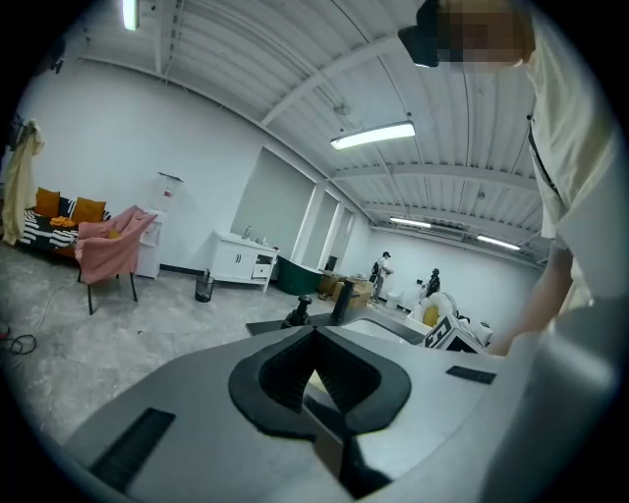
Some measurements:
- point (x=417, y=315) to point (x=335, y=220) dist (metres): 3.12
- point (x=335, y=220) z-depth (metres): 4.21
- distance from camera to point (x=238, y=181) (metres): 2.22
- measured depth of point (x=417, y=315) (metres): 1.94
